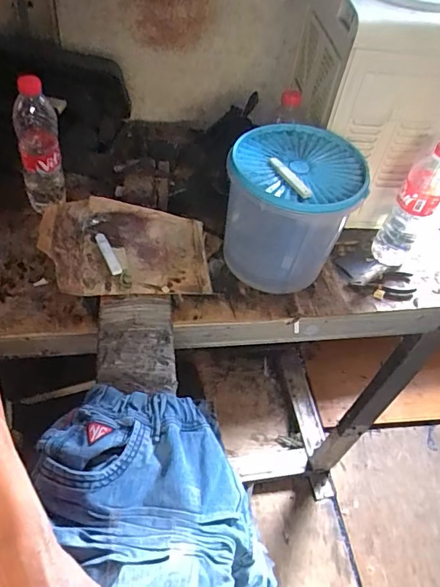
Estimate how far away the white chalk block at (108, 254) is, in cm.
66.2
